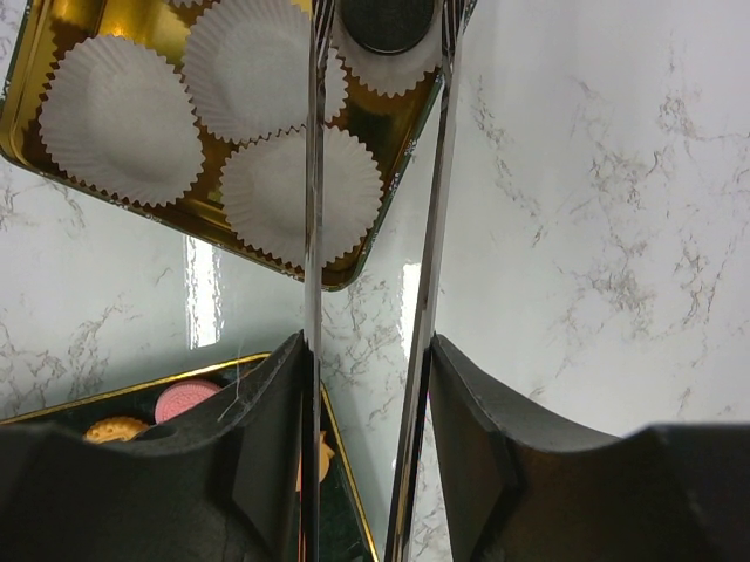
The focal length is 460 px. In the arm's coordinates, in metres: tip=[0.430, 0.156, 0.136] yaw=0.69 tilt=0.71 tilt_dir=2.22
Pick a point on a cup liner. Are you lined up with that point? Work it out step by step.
Cup liner: pixel (115, 120)
Going straight down, the gripper lands at: (361, 286)
Gap right in the image ≈ -0.118 m
Gap up in the image ≈ 0.087 m
Image right, in the arm's axes = (cos(yaw), sin(yaw)) = (cos(0.69), sin(0.69)) = (0.771, 0.637)
Image up, in the arm's axes = (-sin(yaw), cos(yaw)) = (-0.637, 0.771)
Move = gap right × image right + gap up × image up = -0.118 × (0.771, 0.637) + 0.087 × (-0.637, 0.771) = (-0.146, -0.008) m
Target = tip + move = (0.430, 0.156) + (-0.146, -0.008) = (0.284, 0.148) m
Length of the move = √((-0.146)² + (-0.008)²) = 0.146 m
Lined up (within 0.02 m)? 0.146 ≥ 0.02, so no
